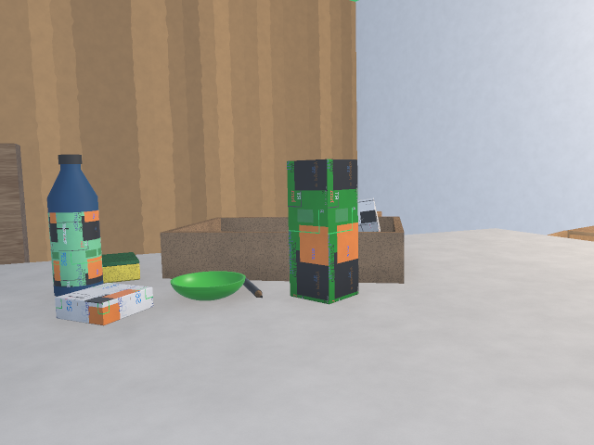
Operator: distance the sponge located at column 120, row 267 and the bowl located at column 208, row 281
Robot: 0.163 m
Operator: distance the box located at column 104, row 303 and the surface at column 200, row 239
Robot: 0.236 m
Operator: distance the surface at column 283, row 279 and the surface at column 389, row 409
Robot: 0.409 m
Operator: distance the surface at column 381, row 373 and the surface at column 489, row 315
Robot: 0.207 m
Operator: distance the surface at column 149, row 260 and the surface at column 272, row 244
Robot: 0.334 m
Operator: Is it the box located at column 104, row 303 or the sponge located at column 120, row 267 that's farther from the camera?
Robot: the sponge
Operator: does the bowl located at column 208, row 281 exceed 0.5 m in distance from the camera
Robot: yep
